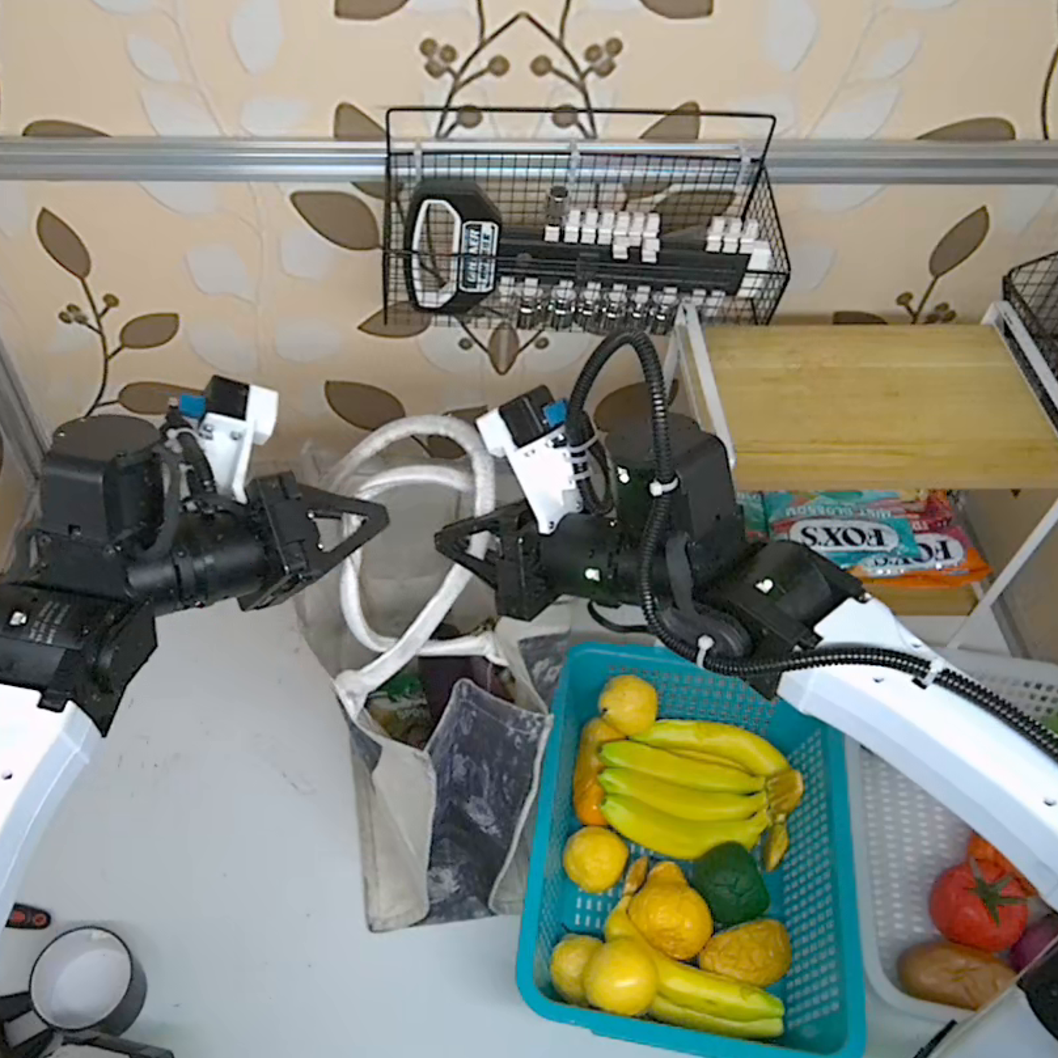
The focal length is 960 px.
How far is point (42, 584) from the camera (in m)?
0.535
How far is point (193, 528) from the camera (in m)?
0.581
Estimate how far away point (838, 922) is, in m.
0.777
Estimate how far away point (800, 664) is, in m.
0.521
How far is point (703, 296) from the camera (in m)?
0.875
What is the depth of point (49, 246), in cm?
102.9
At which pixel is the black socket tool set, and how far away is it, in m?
(595, 270), 0.849 m
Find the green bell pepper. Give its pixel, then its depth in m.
(729, 875), 0.833 m
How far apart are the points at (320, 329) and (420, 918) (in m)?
0.649
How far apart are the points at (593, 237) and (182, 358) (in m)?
0.532
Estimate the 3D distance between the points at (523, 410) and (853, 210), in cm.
58.3
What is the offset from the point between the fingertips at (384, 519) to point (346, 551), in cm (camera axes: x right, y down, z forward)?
-2.3, 2.3, -3.3
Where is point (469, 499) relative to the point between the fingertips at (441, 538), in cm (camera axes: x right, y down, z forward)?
2.0, -2.7, -4.0
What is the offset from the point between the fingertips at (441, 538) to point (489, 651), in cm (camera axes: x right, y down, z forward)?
3.7, 8.7, 1.9
